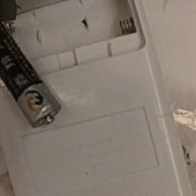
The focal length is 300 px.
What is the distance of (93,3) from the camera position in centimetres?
9.8

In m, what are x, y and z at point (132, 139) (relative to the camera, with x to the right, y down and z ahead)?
(0.010, 0.012, 0.083)

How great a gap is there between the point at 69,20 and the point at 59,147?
43 mm

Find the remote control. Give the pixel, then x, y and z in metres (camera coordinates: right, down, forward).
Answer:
(98, 167), at (0.000, 0.020, 0.083)

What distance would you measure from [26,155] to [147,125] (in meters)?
0.04

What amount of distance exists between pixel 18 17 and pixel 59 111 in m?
0.04

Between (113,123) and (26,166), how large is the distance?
2.9 cm

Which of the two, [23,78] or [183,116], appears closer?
[23,78]

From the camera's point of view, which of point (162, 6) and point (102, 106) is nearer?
point (102, 106)

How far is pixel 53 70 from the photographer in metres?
0.09

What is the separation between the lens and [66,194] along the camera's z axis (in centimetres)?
8.3

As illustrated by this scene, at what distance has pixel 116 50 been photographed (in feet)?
0.28

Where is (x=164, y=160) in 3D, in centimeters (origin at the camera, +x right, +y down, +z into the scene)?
(1.9, 1.8, 8.2)

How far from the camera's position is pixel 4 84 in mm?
80

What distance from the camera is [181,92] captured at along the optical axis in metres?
0.10

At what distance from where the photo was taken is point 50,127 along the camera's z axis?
0.09 m

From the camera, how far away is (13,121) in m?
0.09
